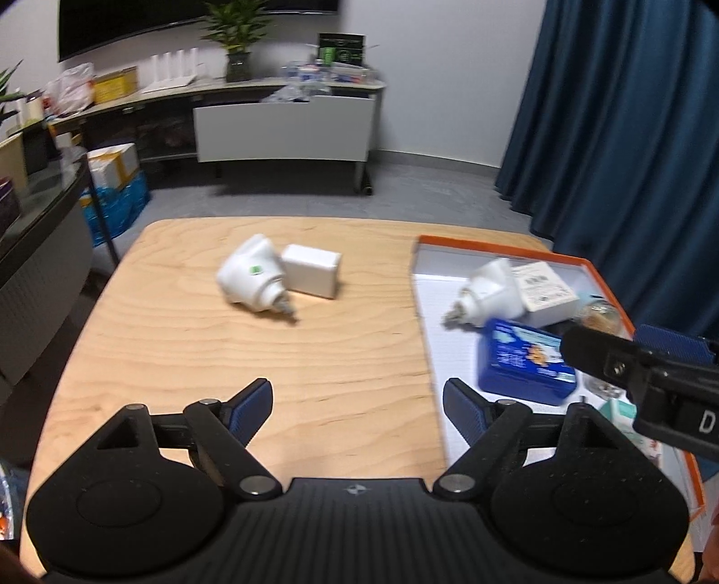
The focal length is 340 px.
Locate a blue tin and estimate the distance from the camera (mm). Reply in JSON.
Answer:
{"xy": [519, 362], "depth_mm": 244}

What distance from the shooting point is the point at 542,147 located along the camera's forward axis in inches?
47.93

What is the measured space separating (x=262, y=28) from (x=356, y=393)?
143.7 centimetres

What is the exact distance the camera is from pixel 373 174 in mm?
1515

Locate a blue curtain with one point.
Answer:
(633, 133)

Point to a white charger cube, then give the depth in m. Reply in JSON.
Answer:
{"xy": [312, 269], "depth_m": 0.304}

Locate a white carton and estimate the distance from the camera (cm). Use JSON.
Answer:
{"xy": [544, 292], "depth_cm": 30.0}

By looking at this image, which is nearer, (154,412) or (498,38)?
(154,412)

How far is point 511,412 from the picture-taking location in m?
0.09

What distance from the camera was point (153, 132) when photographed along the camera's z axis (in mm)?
1071

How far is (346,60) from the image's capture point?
3.857ft

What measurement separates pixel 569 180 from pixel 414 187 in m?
0.70

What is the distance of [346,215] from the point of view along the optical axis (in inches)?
47.92

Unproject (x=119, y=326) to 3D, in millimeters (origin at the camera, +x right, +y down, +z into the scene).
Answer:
(-232, 31, 266)

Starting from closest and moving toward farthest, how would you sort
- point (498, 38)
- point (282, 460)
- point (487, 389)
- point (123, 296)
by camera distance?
point (282, 460), point (487, 389), point (123, 296), point (498, 38)

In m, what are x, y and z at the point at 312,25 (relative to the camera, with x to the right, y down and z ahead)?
(-0.200, -1.169, 1.126)

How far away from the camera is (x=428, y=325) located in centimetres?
31.0

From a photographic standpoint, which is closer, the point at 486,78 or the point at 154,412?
the point at 154,412

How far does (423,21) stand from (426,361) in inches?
61.15

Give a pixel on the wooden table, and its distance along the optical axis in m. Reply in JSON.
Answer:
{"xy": [225, 342], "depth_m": 0.272}

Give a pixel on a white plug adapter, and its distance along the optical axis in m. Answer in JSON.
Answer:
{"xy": [253, 274], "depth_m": 0.278}

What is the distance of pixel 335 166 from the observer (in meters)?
1.53

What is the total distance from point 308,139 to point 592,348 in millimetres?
1119
